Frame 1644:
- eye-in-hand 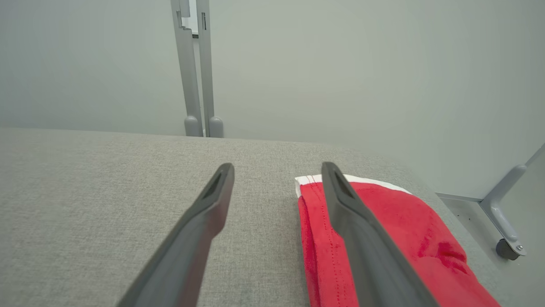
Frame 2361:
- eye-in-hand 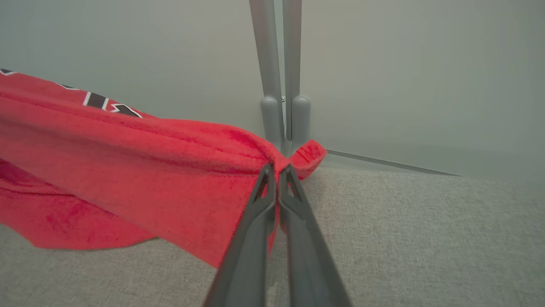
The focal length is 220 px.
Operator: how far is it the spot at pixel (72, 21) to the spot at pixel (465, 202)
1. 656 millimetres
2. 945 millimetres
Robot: 1
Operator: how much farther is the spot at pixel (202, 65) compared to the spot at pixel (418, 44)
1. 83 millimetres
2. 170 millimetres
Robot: 1
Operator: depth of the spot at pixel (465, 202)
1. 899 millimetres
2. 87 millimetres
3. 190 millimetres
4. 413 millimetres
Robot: 3
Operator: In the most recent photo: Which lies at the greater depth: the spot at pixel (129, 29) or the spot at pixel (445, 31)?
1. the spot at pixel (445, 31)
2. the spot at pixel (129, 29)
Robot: 2
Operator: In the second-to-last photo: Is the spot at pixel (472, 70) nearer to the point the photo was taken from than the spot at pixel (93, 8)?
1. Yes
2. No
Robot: 2
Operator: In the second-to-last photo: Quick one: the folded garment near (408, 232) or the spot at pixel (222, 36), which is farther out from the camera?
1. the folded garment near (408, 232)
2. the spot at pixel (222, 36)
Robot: 2
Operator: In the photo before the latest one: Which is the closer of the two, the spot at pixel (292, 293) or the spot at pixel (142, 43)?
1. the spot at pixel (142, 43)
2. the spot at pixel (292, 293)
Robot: 2
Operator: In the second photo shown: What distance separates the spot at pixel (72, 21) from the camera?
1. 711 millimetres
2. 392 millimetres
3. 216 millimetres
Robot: 2
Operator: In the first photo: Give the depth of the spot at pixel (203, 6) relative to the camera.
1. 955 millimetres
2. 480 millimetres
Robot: 2
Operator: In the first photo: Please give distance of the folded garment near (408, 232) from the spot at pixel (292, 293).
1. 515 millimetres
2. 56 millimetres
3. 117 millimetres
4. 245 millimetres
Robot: 3
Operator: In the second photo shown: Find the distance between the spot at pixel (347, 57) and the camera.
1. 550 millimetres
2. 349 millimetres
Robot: 2
